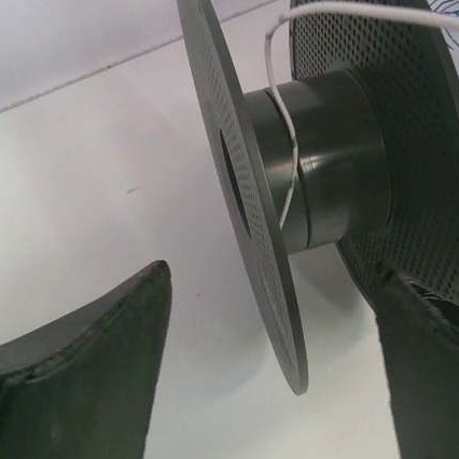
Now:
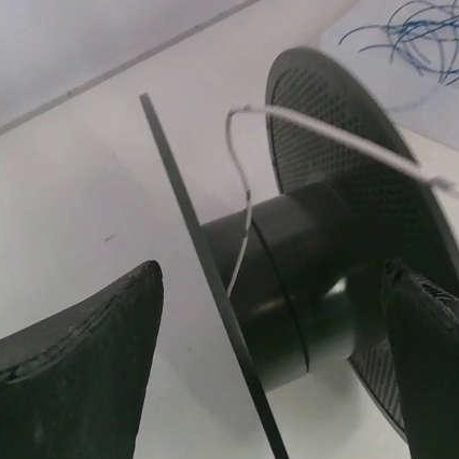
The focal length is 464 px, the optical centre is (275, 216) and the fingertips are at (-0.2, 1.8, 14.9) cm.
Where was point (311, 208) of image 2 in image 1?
[322, 92]
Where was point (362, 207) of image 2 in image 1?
[384, 97]
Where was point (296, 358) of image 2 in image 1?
[301, 227]
